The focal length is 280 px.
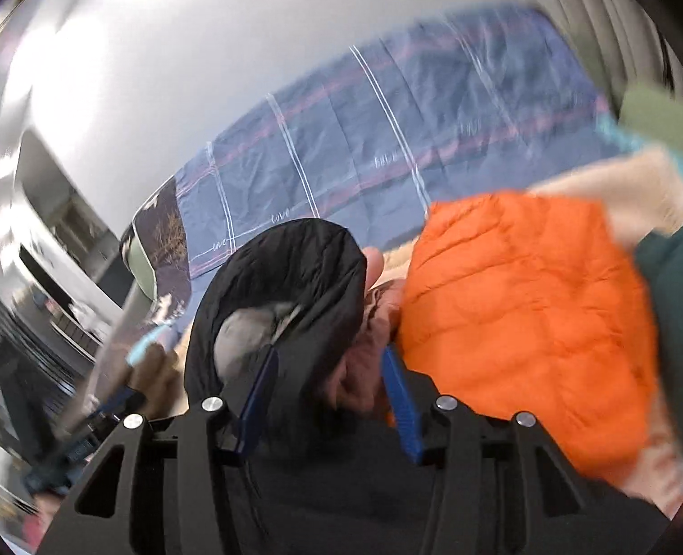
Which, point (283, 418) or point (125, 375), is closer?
point (283, 418)

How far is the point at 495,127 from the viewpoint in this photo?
0.558 metres

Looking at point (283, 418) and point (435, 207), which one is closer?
point (283, 418)

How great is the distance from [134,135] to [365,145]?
3.674 feet

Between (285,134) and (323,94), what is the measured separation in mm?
173

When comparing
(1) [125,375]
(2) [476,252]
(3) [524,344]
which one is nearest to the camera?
(3) [524,344]

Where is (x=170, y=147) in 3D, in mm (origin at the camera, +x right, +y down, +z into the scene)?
(-744, -574, 945)

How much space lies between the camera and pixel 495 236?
221 mm

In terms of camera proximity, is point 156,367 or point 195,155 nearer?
point 156,367

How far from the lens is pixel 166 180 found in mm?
955

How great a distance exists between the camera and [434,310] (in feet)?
0.696

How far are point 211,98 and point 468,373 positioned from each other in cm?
114.6

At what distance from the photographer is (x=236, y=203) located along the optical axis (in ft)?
2.833

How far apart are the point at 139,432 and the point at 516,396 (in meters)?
0.175

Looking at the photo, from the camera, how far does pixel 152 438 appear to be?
0.058 m

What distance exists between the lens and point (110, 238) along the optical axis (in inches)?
103.64

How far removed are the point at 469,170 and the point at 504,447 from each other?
2.212 ft

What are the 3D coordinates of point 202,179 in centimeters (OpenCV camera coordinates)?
(-51.2, -36.6, 89.1)

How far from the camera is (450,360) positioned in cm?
16.8

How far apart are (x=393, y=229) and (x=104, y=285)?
314.3 cm

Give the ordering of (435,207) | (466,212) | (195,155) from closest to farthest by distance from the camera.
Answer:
(466,212) < (435,207) < (195,155)

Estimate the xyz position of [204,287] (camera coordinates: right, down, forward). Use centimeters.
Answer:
(-46.8, 3.4, 86.1)

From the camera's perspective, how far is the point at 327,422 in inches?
6.24
